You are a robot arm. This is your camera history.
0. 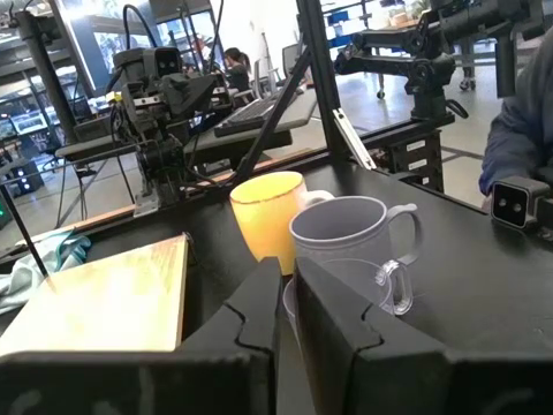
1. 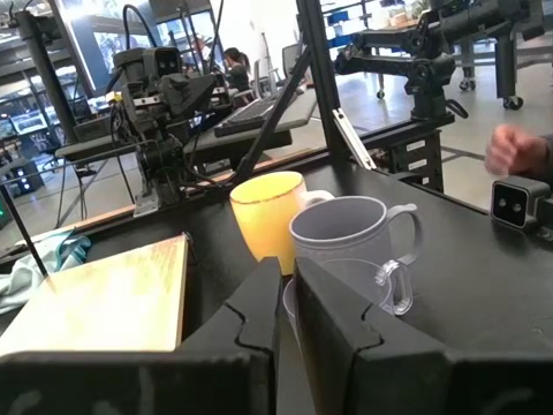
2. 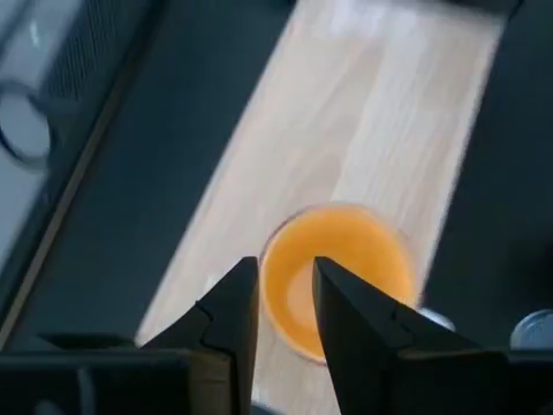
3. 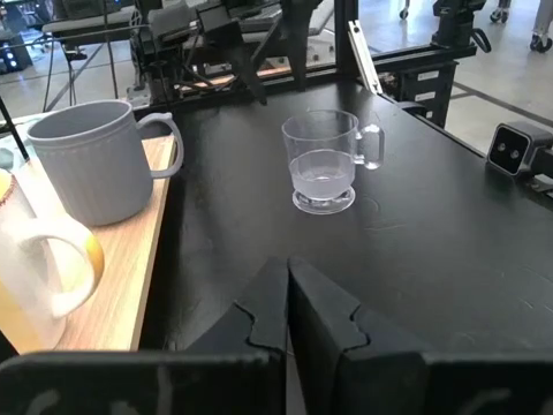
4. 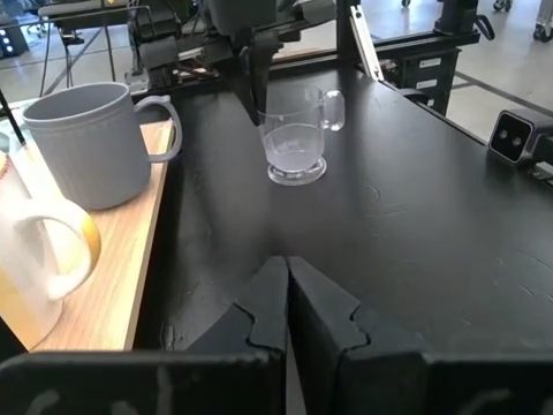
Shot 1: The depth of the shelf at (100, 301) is 401 millimeters.
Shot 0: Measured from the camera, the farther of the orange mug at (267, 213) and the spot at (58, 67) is the spot at (58, 67).
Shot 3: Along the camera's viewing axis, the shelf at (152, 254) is 309 millimeters out.
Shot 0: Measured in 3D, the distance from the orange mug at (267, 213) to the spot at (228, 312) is 322 millimeters.
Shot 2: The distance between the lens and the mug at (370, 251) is 220 millimeters.
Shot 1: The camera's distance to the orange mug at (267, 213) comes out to 392 millimeters.
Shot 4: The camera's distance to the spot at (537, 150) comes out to 378 millimeters.
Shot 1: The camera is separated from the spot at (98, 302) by 398 millimeters.
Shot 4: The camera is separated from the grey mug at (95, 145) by 289 millimeters.
